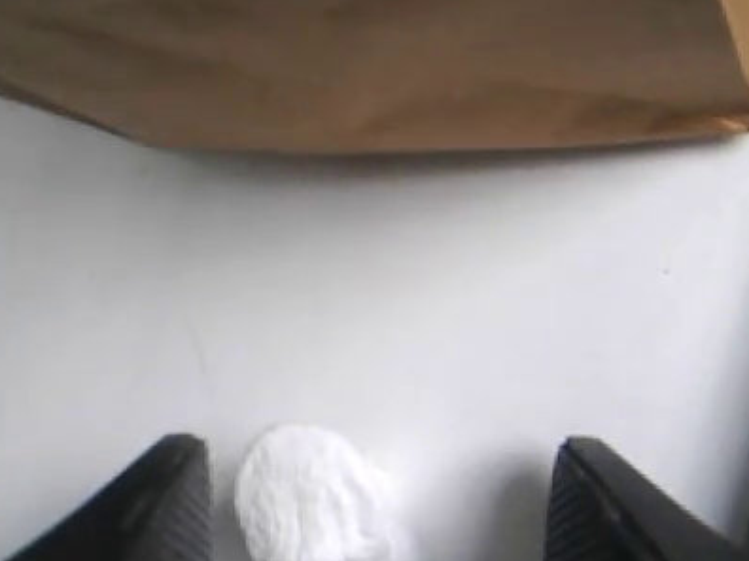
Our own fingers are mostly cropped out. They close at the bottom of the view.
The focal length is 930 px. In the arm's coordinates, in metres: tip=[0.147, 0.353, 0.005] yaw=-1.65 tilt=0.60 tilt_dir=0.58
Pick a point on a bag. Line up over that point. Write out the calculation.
Bag: at (227, 12)
Where the gripper would land: (384, 550)
Error right in the picture ≈ 0.000 m
Error up in the picture ≈ 0.055 m
Picture right, in the arm's axes = (cos(yaw), sin(yaw)) = (cos(-1.65), sin(-1.65)) = (-0.079, -0.997)
Picture up, in the arm's axes = (-sin(yaw), cos(yaw)) = (0.997, -0.079)
Move = error right · picture right + error up · picture up = 0.000 · (-0.079, -0.997) + 0.055 · (0.997, -0.079) = (0.055, -0.004) m
New position = tip + move = (0.147, 0.353) + (0.055, -0.004) = (0.202, 0.349) m
Distance to move = √(0.055² + (-0.004)²) = 0.055 m
Lined up before moving (within 0.02 m)? 0.055 ≥ 0.02, so no
